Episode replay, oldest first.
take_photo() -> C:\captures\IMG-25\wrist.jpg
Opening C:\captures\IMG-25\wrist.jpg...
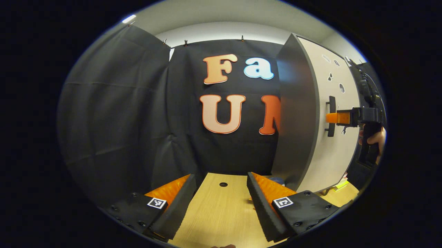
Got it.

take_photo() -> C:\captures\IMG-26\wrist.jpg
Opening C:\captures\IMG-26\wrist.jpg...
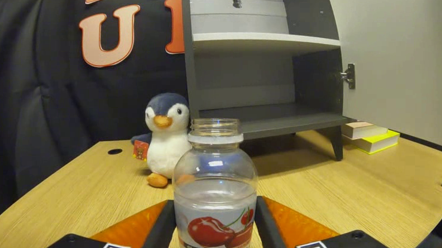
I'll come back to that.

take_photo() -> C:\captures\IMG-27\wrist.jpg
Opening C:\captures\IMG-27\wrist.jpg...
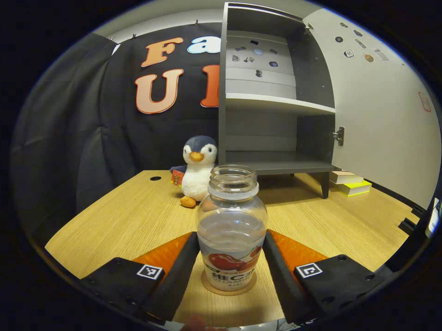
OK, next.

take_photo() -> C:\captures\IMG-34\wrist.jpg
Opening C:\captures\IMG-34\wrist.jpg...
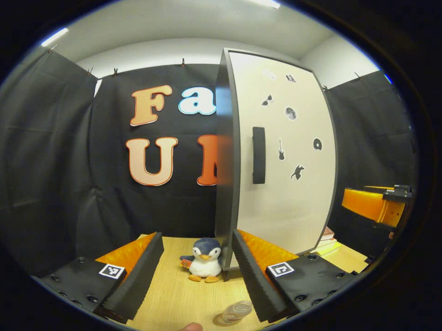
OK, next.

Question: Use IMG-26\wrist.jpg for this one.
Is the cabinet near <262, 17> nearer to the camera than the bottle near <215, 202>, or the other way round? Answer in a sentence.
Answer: Pretty sure it's the bottle.

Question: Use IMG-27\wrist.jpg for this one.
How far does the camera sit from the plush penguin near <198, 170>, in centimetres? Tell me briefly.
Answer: Depth: 42.3 cm.

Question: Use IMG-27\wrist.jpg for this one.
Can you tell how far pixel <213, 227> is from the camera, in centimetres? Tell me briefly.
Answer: 11.1 cm from the camera.

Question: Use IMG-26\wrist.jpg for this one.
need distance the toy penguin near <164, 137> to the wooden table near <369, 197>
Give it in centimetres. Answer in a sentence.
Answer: I'd say 46.1 cm.

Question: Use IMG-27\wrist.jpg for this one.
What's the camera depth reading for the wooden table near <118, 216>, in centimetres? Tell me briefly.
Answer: Roughly 34.5 cm from the viewpoint.

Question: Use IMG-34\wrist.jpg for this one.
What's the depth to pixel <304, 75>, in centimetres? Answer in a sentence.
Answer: Pixel <304, 75> sits about 36.6 cm away.

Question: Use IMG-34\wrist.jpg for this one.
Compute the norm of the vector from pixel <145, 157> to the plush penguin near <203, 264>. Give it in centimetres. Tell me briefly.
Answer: 69.8 cm

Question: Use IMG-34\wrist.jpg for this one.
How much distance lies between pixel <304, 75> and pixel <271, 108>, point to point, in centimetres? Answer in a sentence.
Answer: I get 25.9 cm.

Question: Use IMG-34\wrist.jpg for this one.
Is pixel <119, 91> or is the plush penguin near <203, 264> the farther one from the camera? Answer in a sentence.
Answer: Pixel <119, 91>, it's more distant.

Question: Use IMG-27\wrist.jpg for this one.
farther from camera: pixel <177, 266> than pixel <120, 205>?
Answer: no

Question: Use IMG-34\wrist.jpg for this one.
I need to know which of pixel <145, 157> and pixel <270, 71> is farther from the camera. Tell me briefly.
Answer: Probably pixel <145, 157>.

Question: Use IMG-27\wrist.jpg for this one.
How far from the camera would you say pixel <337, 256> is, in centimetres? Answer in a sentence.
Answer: Pixel <337, 256> sits about 5.8 cm away.

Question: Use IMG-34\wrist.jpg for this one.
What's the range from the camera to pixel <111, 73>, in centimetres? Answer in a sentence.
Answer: Pixel <111, 73> sits about 69.5 cm away.

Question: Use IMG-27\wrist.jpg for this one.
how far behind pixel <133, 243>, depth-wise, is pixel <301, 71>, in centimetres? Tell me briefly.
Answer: Around 22.2 cm, I think.

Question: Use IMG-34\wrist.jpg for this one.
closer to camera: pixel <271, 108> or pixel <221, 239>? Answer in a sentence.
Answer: Pixel <271, 108> is the nearer one.

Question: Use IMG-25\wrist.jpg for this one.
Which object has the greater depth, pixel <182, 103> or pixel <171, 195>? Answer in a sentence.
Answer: Pixel <182, 103> is further.

